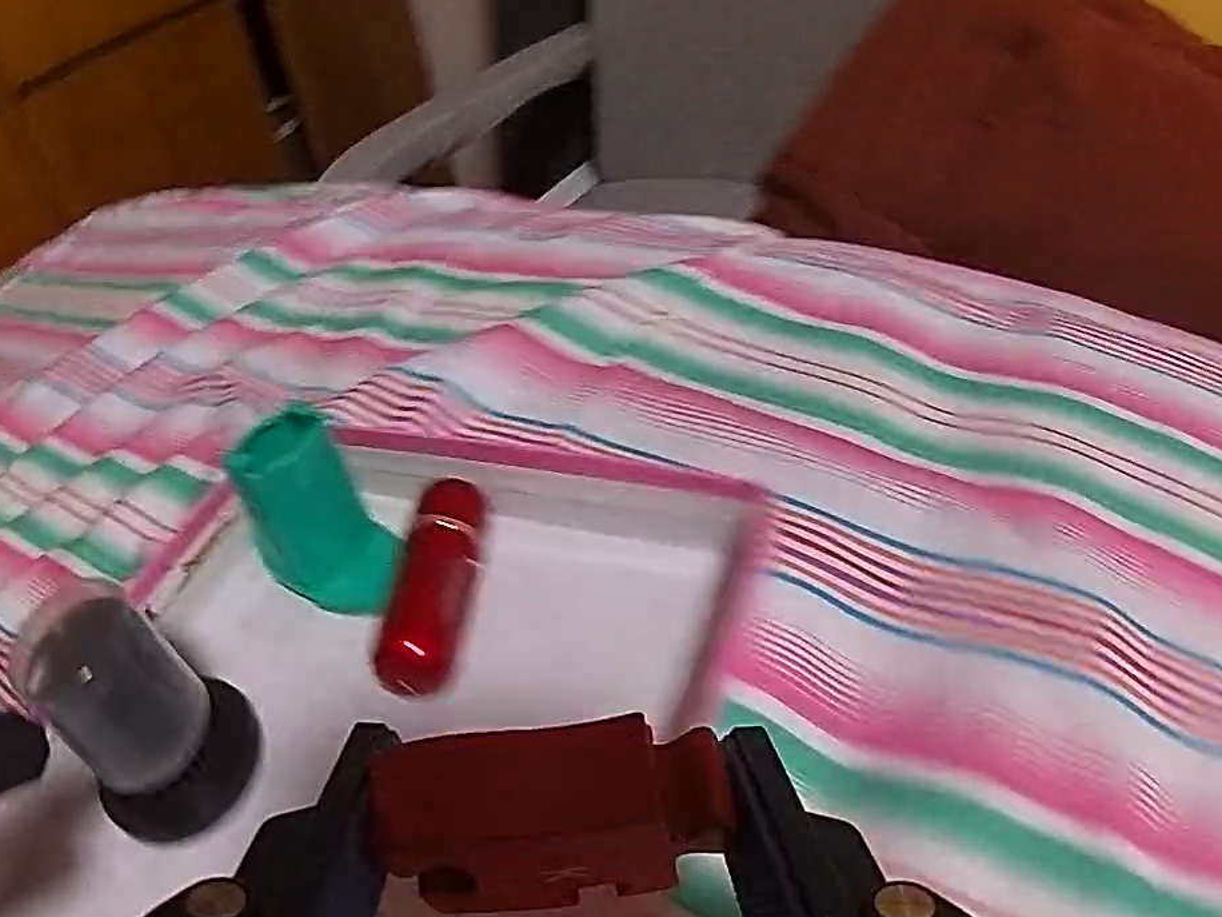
- the rust cushion at (1150, 130)–the dark red block at (536, 817) distance: 46.4 centimetres
- breadth of the red capsule at (436, 583): 2.5 centimetres
- more distant: the rust cushion at (1150, 130) or the dark red block at (536, 817): The rust cushion
